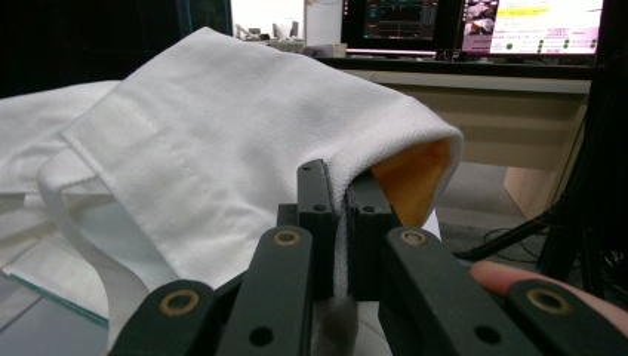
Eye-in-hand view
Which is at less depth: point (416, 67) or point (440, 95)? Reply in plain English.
Of point (416, 67) and point (440, 95), the camera is closer to point (416, 67).
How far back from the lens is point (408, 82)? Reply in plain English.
The distance from the camera to point (408, 82) is 147 centimeters.
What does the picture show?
A black two-jaw gripper holds the edge of a white fabric item in front of a desk with lit screens.
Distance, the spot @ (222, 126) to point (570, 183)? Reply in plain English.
The distance separating the spot @ (222, 126) and point (570, 183) is roughly 141 centimeters.
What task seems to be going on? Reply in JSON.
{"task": "gripping and handling a white cloth item"}
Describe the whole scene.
A black gripper is pinching the edge of a white fabric item, which has an orange-yellow inner side and a strap-like loop. Behind it is a desk with lit monitors on it. Part of a person's finger or hand shows at the lower right.
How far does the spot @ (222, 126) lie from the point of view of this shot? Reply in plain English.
In camera coordinates, the spot @ (222, 126) has a depth of 17 centimeters.
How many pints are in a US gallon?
There are eight US pints in a US gallon.
